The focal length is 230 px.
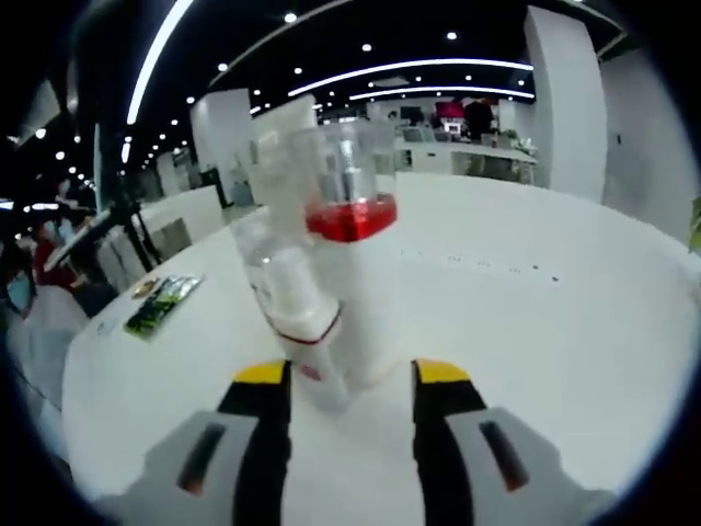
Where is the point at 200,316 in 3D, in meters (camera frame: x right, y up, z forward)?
(-0.191, -0.071, 0.240)

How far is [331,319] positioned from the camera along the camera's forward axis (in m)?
0.10

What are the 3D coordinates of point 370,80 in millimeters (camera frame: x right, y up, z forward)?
(465, 4461, 4391)

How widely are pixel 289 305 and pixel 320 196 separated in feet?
0.16

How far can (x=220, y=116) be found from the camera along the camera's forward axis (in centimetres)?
319.4

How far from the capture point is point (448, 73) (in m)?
3.77

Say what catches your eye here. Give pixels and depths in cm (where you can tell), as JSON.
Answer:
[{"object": "bench", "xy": [570, 329]}, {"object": "taller red-collared bottle", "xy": [353, 263], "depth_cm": 9.6}, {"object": "small clear-capped bottle", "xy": [295, 318]}]

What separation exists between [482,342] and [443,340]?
0.04 m

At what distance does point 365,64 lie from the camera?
3515 mm

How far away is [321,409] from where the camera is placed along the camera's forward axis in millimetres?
137

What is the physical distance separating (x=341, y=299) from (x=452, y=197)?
0.49 metres

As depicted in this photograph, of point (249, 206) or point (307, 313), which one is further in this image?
point (249, 206)

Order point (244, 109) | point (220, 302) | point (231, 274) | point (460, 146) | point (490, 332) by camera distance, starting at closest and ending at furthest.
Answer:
point (490, 332) → point (220, 302) → point (231, 274) → point (460, 146) → point (244, 109)

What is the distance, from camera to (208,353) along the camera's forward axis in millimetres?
187

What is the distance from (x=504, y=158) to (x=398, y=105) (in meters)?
4.25

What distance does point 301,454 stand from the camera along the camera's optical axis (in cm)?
10.6

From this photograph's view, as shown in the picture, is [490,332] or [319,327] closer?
[319,327]

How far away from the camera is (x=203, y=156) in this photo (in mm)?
3462
